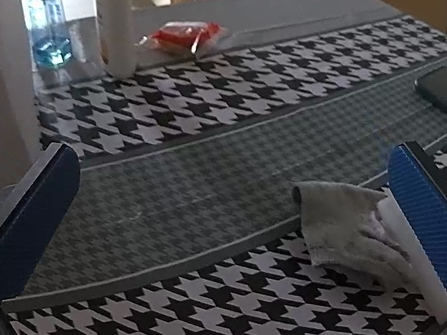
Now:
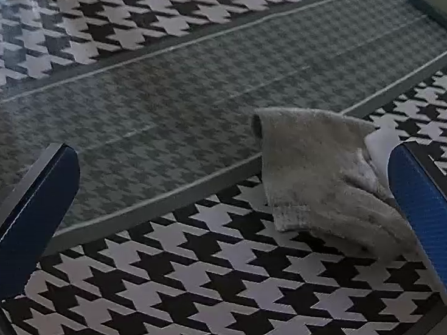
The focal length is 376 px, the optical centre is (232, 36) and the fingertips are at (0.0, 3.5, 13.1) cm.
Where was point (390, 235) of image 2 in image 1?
[394, 269]
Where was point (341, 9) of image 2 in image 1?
[360, 101]
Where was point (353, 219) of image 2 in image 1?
[367, 258]
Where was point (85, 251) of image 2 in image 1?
[163, 285]
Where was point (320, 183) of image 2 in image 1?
[344, 234]
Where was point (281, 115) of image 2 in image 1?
[315, 185]
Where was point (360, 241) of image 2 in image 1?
[373, 273]
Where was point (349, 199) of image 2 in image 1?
[364, 245]
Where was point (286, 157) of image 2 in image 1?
[319, 216]
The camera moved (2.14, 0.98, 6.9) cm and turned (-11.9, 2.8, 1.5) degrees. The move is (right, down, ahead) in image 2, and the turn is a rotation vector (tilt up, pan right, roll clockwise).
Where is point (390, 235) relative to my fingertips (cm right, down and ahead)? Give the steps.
In image 1: (394, 269)
Lens distortion: too large to triangulate
Depth ≈ 13.7 cm
Right of the camera ≈ 6.9 cm
Down from the camera ≈ 8.7 cm
From the fingertips = (right, down, depth) - fingertips = (6.9, 8.7, 13.7) - (0.0, 3.5, 13.1) = (6.9, 5.2, 0.6) cm
If I closed now, would that point be between the fingertips? no
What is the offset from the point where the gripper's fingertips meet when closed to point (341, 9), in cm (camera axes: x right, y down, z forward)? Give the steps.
In image 1: (360, 101)
Lens distortion: too large to triangulate
Depth ≈ 31.9 cm
Right of the camera ≈ 9.5 cm
Down from the camera ≈ -2.4 cm
From the fingertips = (right, down, depth) - fingertips = (9.5, -2.4, 31.9) - (0.0, 3.5, 13.1) = (9.5, -5.9, 18.8) cm
If I closed now, would that point be between the fingertips? no
